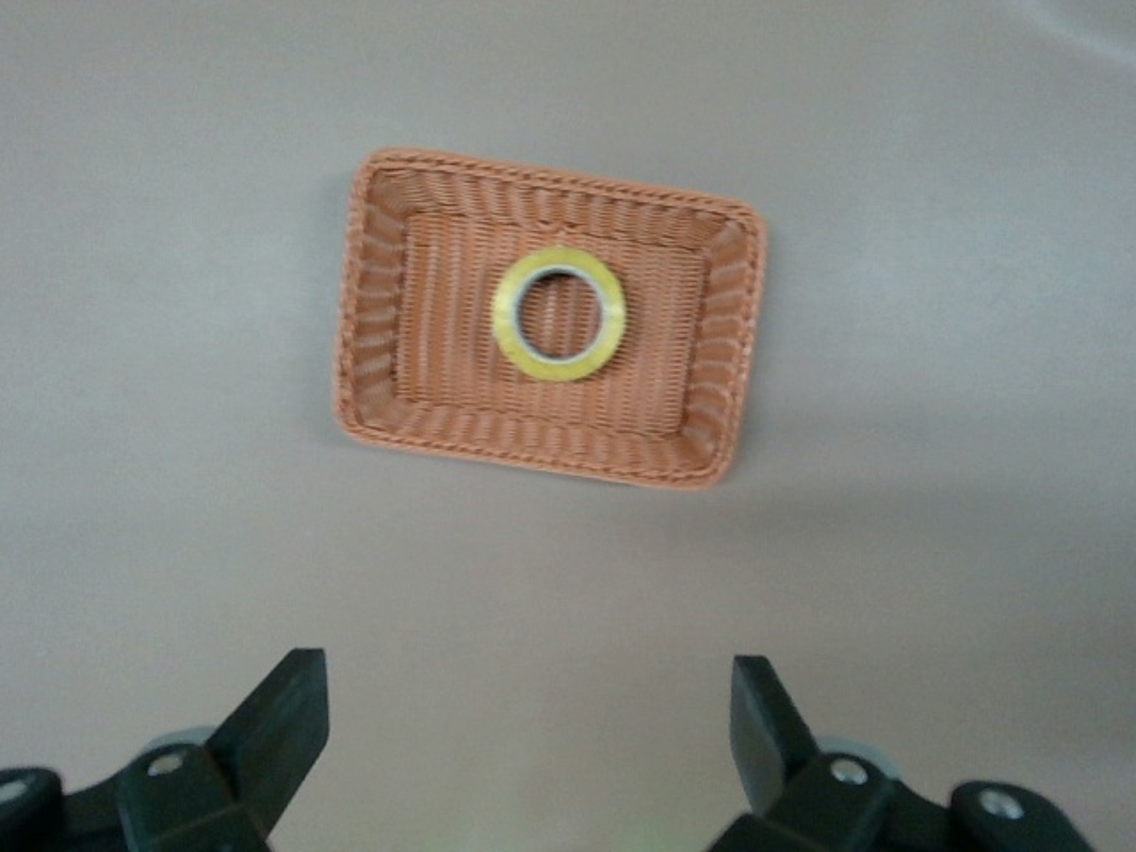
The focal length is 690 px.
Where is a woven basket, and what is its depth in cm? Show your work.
Pixel: (439, 222)
Opposite edges: (344, 289), (749, 350)
Size in the image = √((749 − 344)² + (350 − 289)²) = 410 px
True size ≈ 34.2 cm
Depth = focal length × true size / size in the image = 690 × 34.2 / 410 = 57.6 cm
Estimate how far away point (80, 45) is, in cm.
60.2
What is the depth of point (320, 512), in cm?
65.9
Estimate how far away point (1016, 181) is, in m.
0.62
